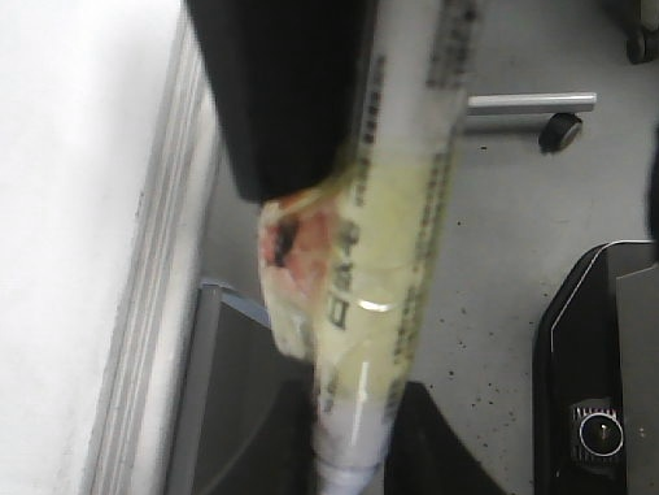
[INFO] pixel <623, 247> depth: 85.4 cm
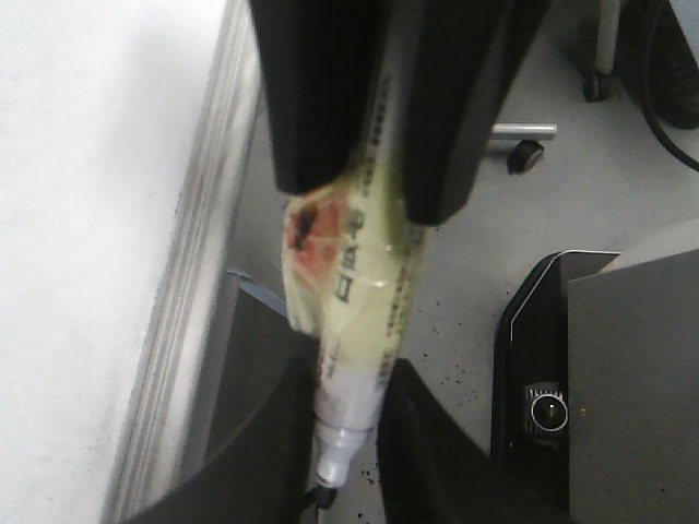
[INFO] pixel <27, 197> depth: 16.2 cm
